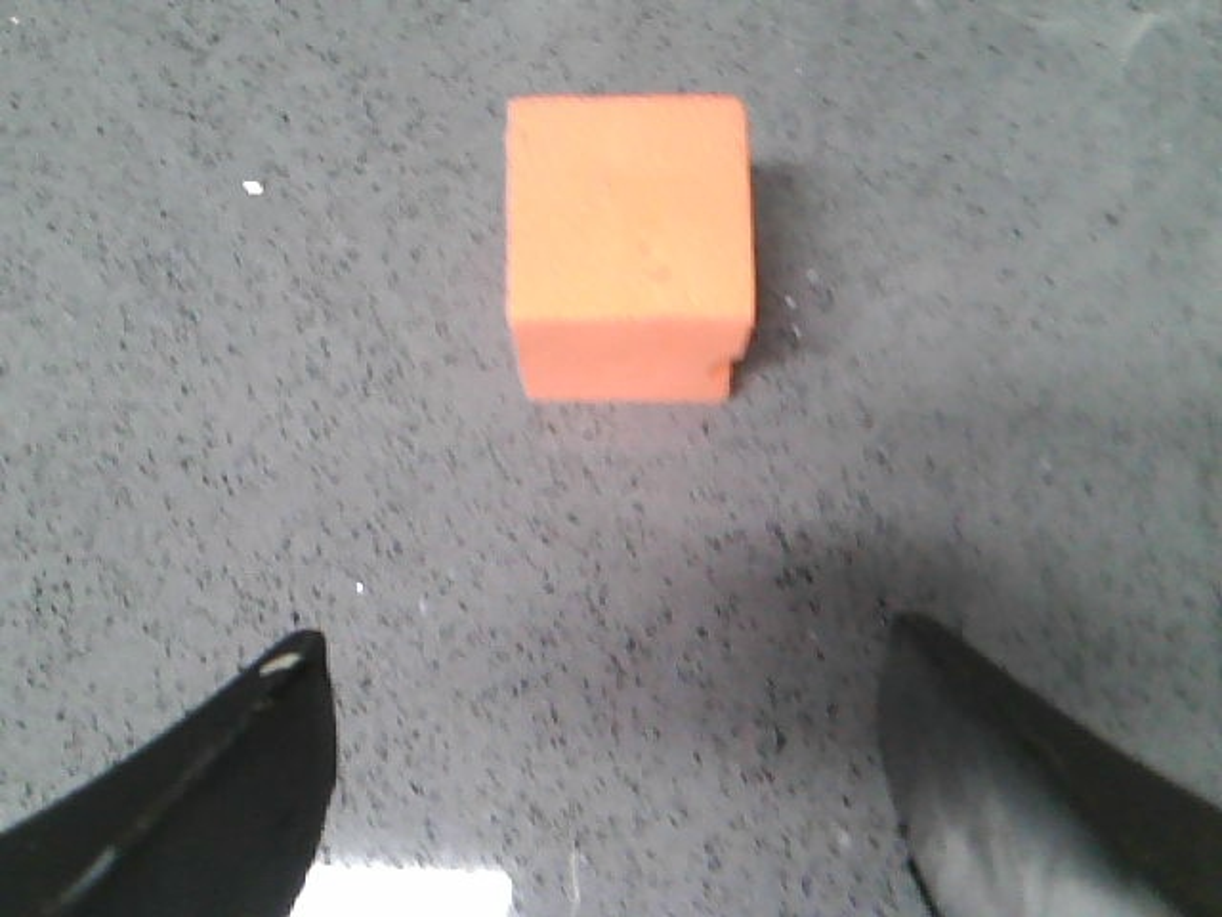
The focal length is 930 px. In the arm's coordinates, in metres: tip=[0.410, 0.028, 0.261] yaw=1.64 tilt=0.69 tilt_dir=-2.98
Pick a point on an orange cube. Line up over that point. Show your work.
Orange cube: at (631, 276)
Where the gripper would land: (661, 722)
Error right in the picture ~ 0.000 m
Error up in the picture ~ 0.096 m
Picture right, in the arm's axes = (cos(yaw), sin(yaw)) = (cos(1.64), sin(1.64)) = (-0.069, 0.998)
Picture up, in the arm's axes = (-sin(yaw), cos(yaw)) = (-0.998, -0.069)
Move = error right * picture right + error up * picture up = 0.000 * (-0.069, 0.998) + 0.096 * (-0.998, -0.069) = (-0.096, -0.007) m
New position = tip + move = (0.410, 0.028) + (-0.096, -0.007) = (0.314, 0.021) m
Length of the move = sqrt((-0.096)**2 + (-0.007)**2) = 0.096 m
Lined up to begin with (within 0.02 m)? 0.096 >= 0.02, so no
